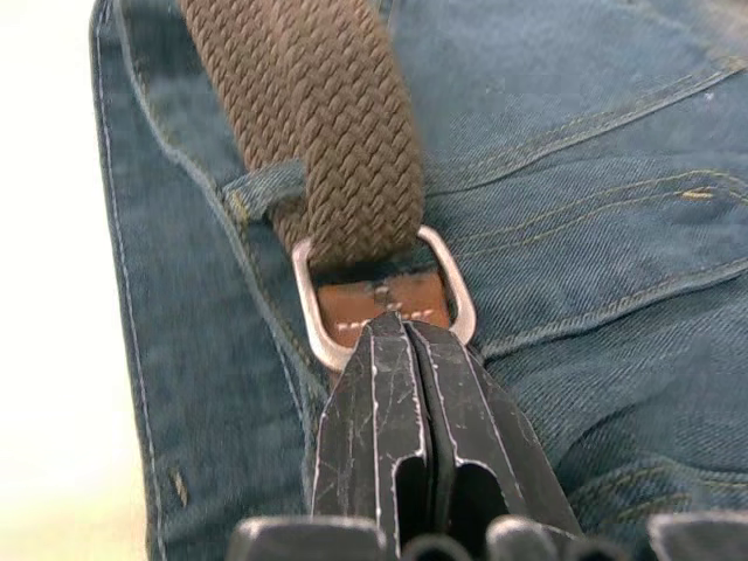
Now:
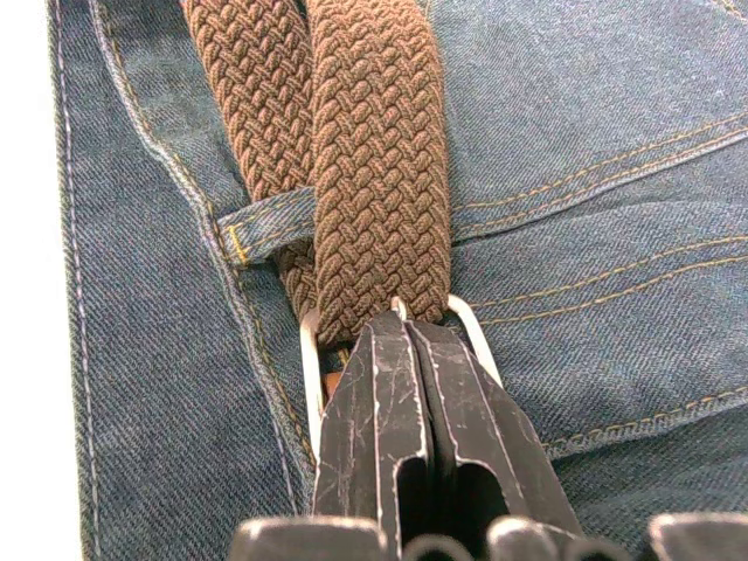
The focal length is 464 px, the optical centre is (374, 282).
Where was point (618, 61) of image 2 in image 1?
[551, 58]
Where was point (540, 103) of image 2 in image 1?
[485, 95]
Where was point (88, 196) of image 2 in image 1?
[125, 191]
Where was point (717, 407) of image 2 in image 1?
[630, 303]
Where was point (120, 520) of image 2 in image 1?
[161, 413]
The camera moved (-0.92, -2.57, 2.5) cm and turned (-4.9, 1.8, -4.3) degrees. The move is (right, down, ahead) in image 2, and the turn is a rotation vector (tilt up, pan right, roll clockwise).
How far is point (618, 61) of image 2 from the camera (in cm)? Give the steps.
In image 1: (551, 58)
Lens distortion: small
Corrected for the turn = (551, 58) rotated by (4.9, -1.8, 4.3) degrees = (560, 24)
Parallax in x = 560 - 618 = -58 px
Pixels from centre = 560 - 374 = 186 px
Depth = (focal length * move right - pixels from centre * move ahead) / parallax = (464 * (-0.92) - 186 * 2.5) / (-58) = (-426.88 - 465) / (-58) = -891.88 / (-58) = 15.4 cm
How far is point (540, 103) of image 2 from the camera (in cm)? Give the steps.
In image 1: (485, 95)
Lens distortion: small
Corrected for the turn = (485, 95) rotated by (4.9, -1.8, 4.3) degrees = (489, 58)
Parallax in x = 489 - 540 = -51 px
Pixels from centre = 489 - 374 = 115 px
Depth = (focal length * move right - pixels from centre * move ahead) / parallax = (464 * (-0.92) - 115 * 2.5) / (-51) = (-426.88 - 287.5) / (-51) = -714.38 / (-51) = 14.0 cm
